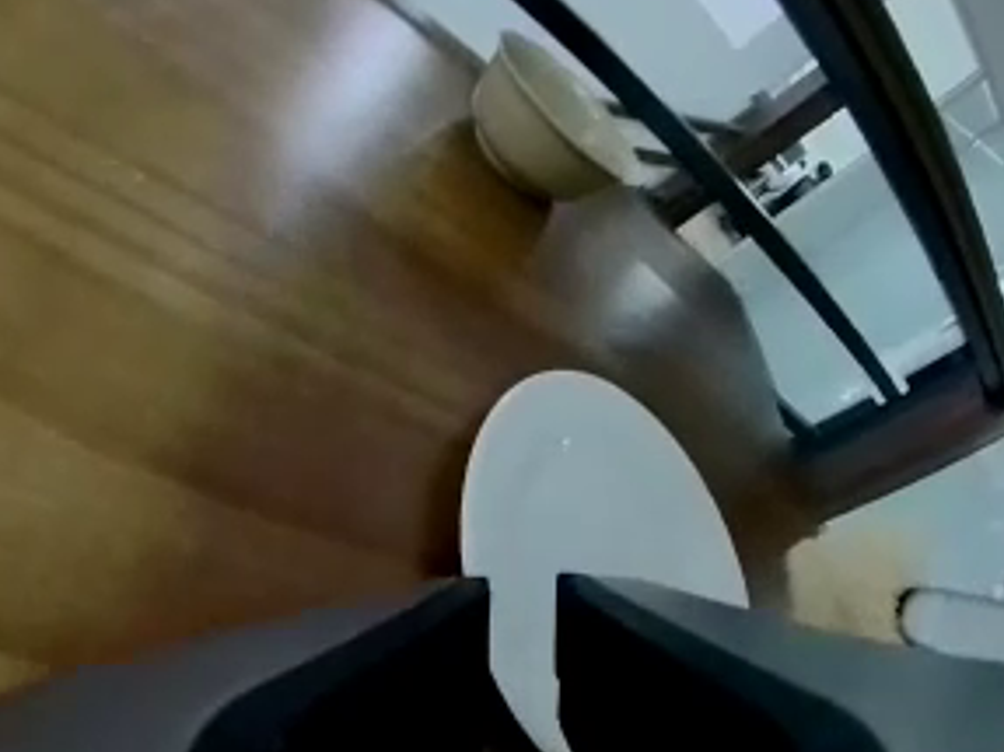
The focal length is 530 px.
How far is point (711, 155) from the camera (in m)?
0.542
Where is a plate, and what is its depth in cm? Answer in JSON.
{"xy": [575, 480], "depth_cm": 20.0}
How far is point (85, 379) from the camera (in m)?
0.095
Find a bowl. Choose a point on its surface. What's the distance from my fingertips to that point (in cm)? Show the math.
Where the fingertips would meet: at (558, 568), depth ≈ 11.0 cm
Bowl: at (550, 138), depth ≈ 25.5 cm
Forward = object depth - fingertip depth = 25.5 - 11.0 = 14.5 cm
Right of the fingertips ≈ 0.6 cm
Down from the fingertips ≈ -14.7 cm
Distance = √(forward² + right² + down²) = √(14.5² + 0.6² + (-14.7)²) = 20.7 cm
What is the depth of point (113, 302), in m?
0.107
